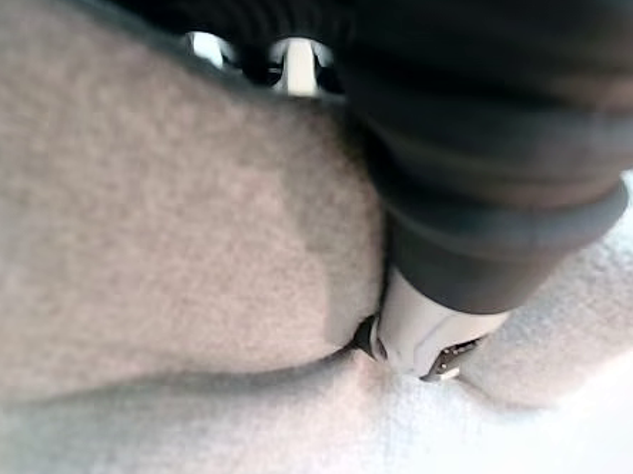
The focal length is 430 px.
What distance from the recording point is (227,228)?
7.6cm

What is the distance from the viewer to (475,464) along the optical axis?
0.348 ft

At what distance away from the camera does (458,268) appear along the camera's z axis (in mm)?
62

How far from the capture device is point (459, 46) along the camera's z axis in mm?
47

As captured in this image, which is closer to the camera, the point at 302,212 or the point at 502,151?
the point at 502,151

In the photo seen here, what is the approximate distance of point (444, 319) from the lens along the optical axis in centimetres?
6.7

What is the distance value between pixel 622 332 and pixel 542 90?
0.06m

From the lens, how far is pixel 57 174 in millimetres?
65

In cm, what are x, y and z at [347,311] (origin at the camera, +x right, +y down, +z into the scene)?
(0.6, 1.4, 8.0)

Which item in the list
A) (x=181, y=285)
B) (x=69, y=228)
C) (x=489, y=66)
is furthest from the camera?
(x=181, y=285)

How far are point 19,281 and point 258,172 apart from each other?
0.307 ft

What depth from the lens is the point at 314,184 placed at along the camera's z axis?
6.8 cm

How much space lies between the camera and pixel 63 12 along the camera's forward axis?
0.177 feet

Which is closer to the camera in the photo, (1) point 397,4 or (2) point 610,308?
(1) point 397,4

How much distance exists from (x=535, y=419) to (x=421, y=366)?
0.06 metres

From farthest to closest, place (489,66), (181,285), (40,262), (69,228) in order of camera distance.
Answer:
(40,262), (181,285), (69,228), (489,66)

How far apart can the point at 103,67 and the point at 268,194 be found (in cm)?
2.6

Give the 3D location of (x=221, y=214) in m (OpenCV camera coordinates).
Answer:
(-0.016, -0.004, 0.074)

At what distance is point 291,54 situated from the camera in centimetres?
10.9

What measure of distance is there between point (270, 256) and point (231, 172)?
0.02 m

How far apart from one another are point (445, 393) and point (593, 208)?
0.232 feet

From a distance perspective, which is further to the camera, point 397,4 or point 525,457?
point 525,457

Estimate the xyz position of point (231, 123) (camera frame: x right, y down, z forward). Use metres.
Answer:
(-0.012, -0.016, 0.063)
